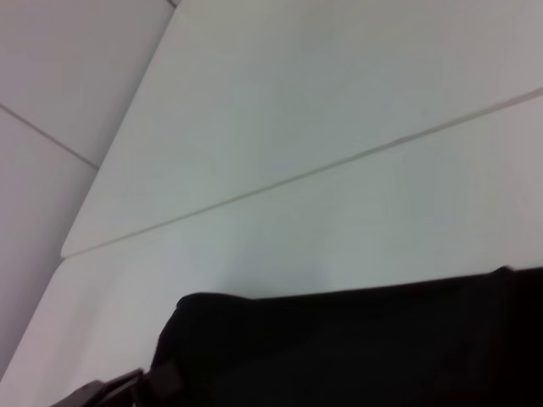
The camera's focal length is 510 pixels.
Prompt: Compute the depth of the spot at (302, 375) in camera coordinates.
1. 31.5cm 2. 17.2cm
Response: 1. 31.5cm

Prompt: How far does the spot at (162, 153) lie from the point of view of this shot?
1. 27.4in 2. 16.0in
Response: 1. 27.4in

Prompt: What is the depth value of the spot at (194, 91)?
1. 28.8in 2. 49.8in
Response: 1. 28.8in

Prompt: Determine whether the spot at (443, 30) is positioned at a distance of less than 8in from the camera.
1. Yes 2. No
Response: 2. No

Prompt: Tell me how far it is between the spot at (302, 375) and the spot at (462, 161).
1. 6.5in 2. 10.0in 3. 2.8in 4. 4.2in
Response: 1. 6.5in

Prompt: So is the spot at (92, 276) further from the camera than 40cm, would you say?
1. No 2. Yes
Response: 2. Yes

